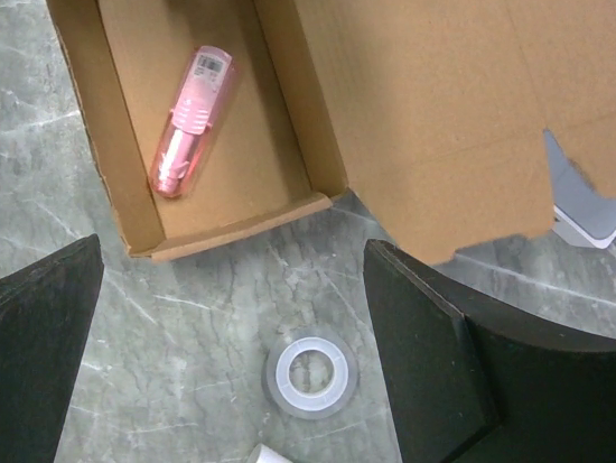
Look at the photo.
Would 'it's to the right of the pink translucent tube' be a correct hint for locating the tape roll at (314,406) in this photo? yes
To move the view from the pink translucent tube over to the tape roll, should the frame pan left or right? right
